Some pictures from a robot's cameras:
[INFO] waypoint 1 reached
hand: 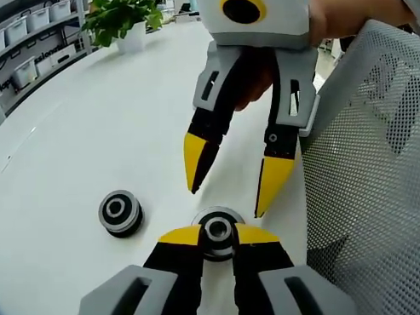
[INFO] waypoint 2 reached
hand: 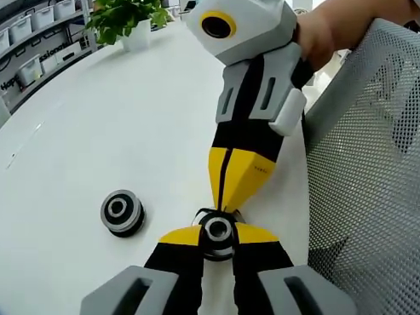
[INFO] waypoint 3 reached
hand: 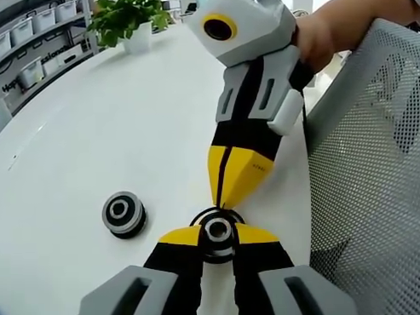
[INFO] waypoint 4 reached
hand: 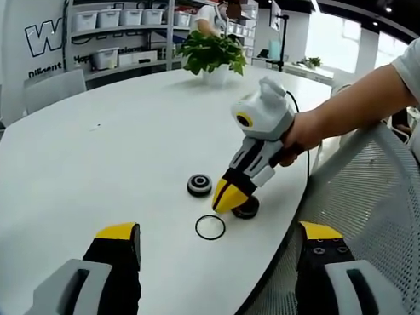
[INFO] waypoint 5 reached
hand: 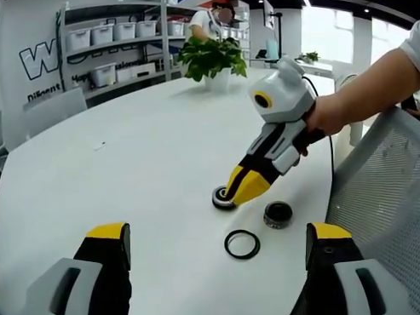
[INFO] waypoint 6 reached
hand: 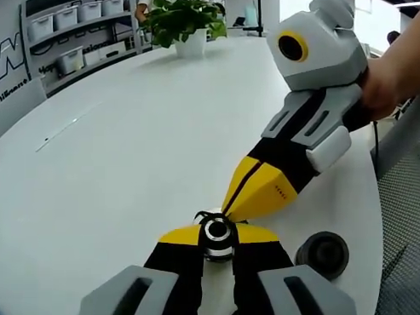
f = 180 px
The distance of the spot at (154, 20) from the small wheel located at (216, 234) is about 0.75 m.
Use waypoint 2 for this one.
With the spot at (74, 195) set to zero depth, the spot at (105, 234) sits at -0.03 m.
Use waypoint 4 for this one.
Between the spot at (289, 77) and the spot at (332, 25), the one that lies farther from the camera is the spot at (332, 25).
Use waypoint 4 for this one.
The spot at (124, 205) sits 0.28 m from the camera.
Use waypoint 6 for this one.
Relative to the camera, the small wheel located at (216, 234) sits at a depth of 0.13 m.
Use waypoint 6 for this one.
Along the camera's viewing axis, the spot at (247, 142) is 0.23 m out.
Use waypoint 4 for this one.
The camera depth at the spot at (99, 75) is 1.72 m.
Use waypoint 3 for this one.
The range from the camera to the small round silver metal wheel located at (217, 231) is 0.13 m.
